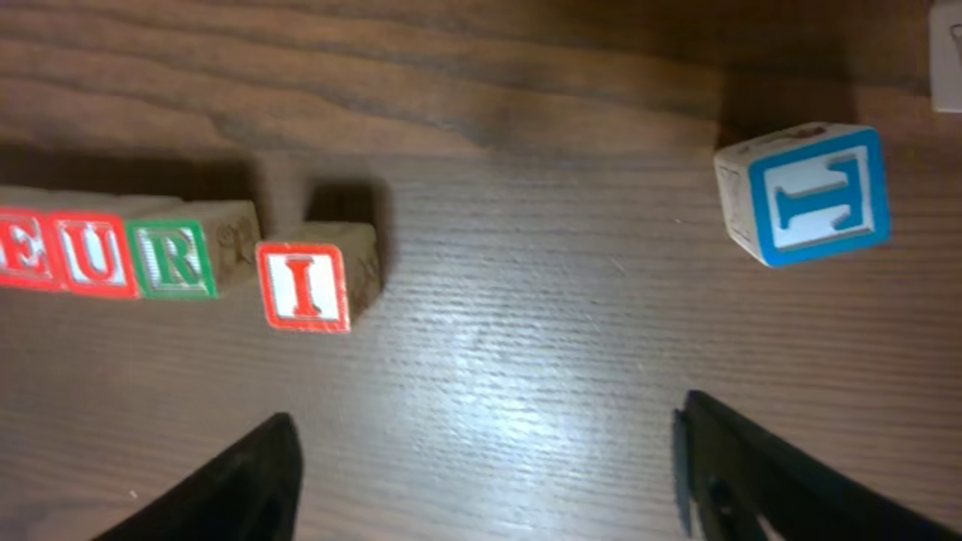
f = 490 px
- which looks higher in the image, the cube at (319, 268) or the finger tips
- The cube at (319, 268).
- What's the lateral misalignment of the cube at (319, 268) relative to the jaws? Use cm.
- Left 5 centimeters.
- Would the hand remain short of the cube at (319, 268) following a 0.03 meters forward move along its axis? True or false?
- True.
